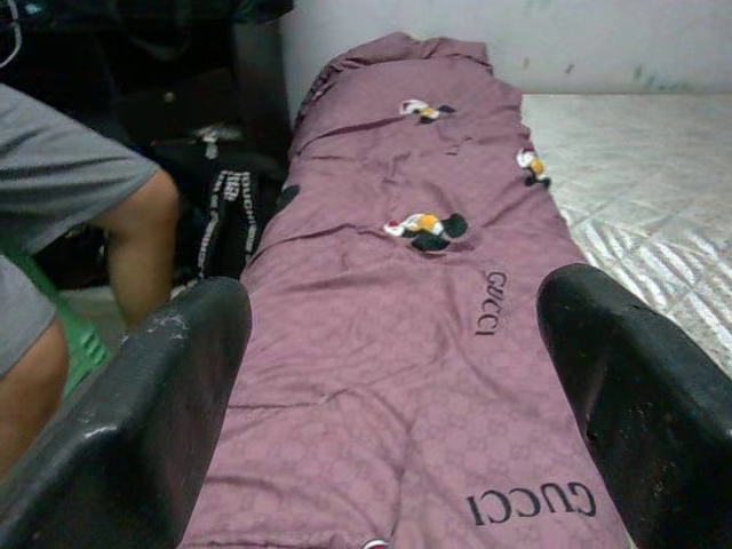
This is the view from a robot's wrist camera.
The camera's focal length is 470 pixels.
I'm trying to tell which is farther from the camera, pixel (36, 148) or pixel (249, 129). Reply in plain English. Depth comparison of pixel (36, 148) and pixel (249, 129): the farther is pixel (249, 129).
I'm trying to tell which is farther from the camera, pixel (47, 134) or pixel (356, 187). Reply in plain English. Depth comparison of pixel (47, 134) and pixel (356, 187): the farther is pixel (356, 187).
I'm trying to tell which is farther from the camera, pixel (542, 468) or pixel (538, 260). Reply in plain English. Depth comparison of pixel (542, 468) and pixel (538, 260): the farther is pixel (538, 260).
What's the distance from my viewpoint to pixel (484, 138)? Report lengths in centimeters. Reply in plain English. The image puts pixel (484, 138) at a depth of 90.2 centimetres.
